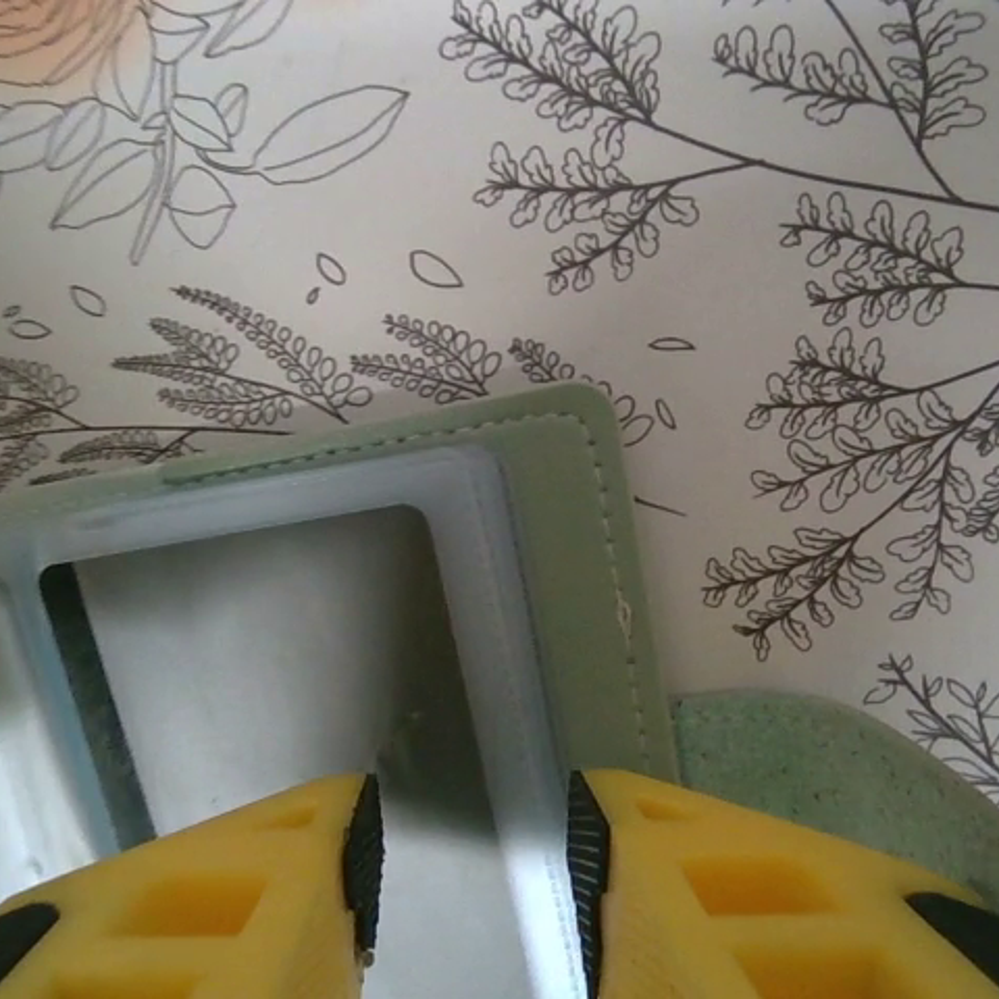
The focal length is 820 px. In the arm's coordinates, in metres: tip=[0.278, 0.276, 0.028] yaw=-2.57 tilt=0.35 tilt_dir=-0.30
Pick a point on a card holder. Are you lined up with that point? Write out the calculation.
Card holder: at (596, 565)
Going straight down, the gripper lands at: (494, 765)
Error right in the image ≈ 0.012 m
Error up in the image ≈ 0.026 m
Image right, in the arm's axes = (cos(yaw), sin(yaw)) = (cos(-2.57), sin(-2.57)) = (-0.841, -0.541)
Image up, in the arm's axes = (-sin(yaw), cos(yaw)) = (0.541, -0.841)
Move = error right × image right + error up × image up = 0.012 × (-0.841, -0.541) + 0.026 × (0.541, -0.841) = (0.004, -0.028) m
Goal = tip + move = (0.278, 0.276) + (0.004, -0.028) = (0.282, 0.248) m
Distance to move = √(0.004² + (-0.028)²) = 0.028 m
Lined up (within 0.02 m)? 0.028 ≥ 0.02, so no
